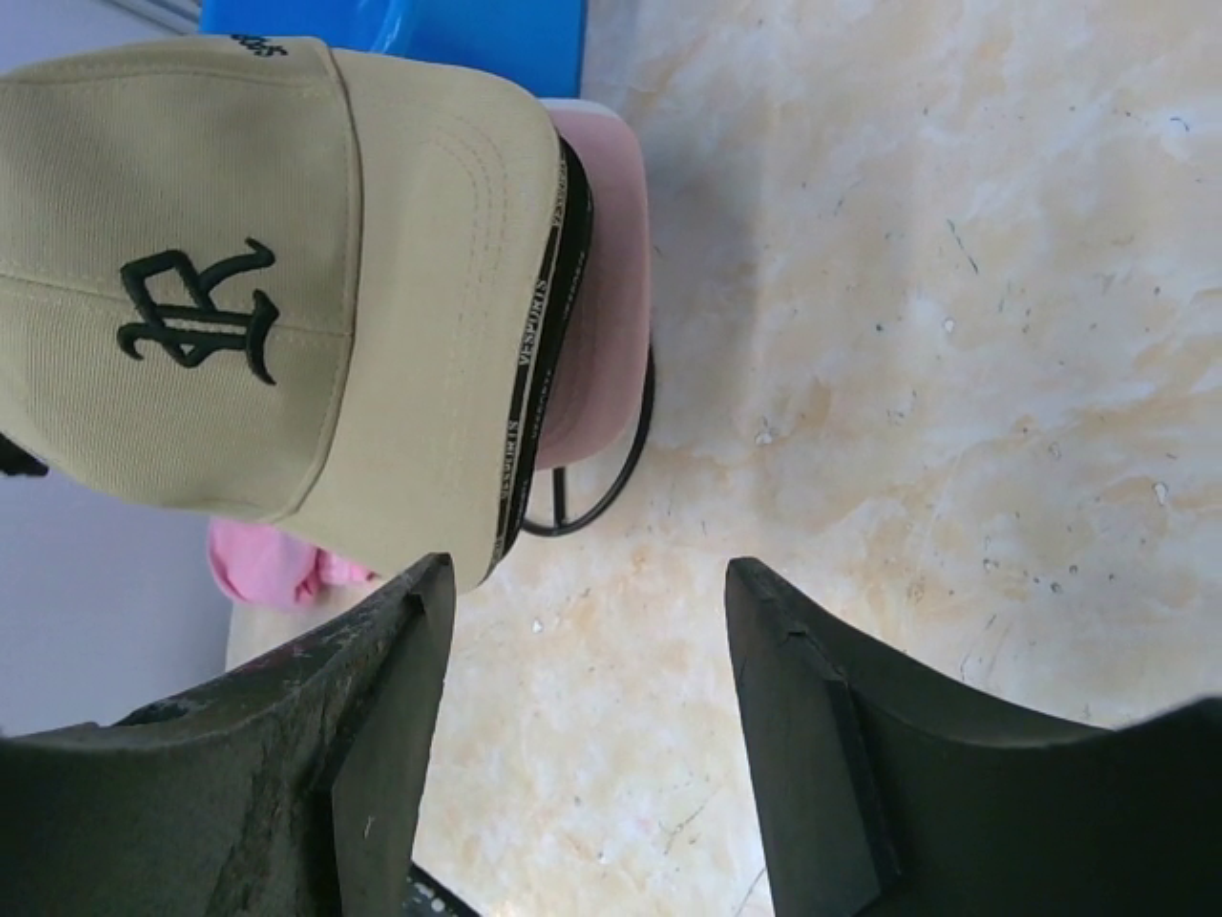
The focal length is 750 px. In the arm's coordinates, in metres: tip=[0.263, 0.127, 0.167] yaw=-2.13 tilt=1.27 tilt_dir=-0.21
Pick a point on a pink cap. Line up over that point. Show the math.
Pink cap: pixel (602, 287)
Going straight down, the gripper lands at: (933, 600)
Offset right in the picture ~ -0.048 m
Offset up in the picture ~ 0.094 m
Picture right, in the arm's axes = (cos(yaw), sin(yaw)) = (cos(-2.13), sin(-2.13)) = (-0.531, -0.848)
Picture up, in the arm's axes = (-sin(yaw), cos(yaw)) = (0.848, -0.531)
Move = offset right * picture right + offset up * picture up = -0.048 * (-0.531, -0.848) + 0.094 * (0.848, -0.531) = (0.105, -0.009) m
New position = tip + move = (0.263, 0.127) + (0.105, -0.009) = (0.368, 0.118) m
Length of the move = sqrt(0.105**2 + (-0.009)**2) = 0.105 m
Already lined up (within 0.02 m)? 0.105 >= 0.02, so no
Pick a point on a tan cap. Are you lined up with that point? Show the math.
Tan cap: pixel (230, 287)
Going straight down, the gripper lands at: (933, 600)
Offset right in the picture ~ -0.112 m
Offset up in the picture ~ 0.087 m
Picture right, in the arm's axes = (cos(yaw), sin(yaw)) = (cos(-2.13), sin(-2.13)) = (-0.531, -0.848)
Picture up, in the arm's axes = (-sin(yaw), cos(yaw)) = (0.848, -0.531)
Move = offset right * picture right + offset up * picture up = -0.112 * (-0.531, -0.848) + 0.087 * (0.848, -0.531) = (0.133, 0.049) m
New position = tip + move = (0.263, 0.127) + (0.133, 0.049) = (0.396, 0.176) m
Length of the move = sqrt(0.133**2 + 0.049**2) = 0.142 m
Lined up (within 0.02 m)? 0.142 >= 0.02, so no
